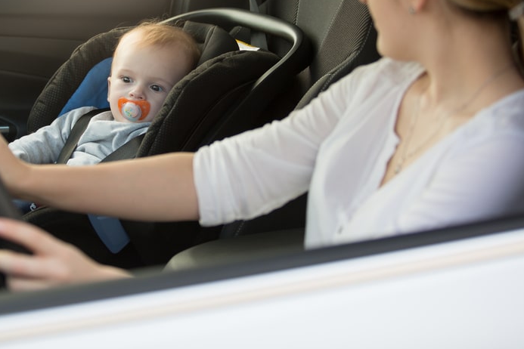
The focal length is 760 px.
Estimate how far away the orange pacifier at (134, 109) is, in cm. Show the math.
Opposite edges: (117, 107), (150, 107)
Real span ≈ 8.2 cm
Span in pixels = 150 − 117 = 33 px
Distance = focal length × real span / span in pixels = 760 × 8.2 / 33 = 188.8 cm
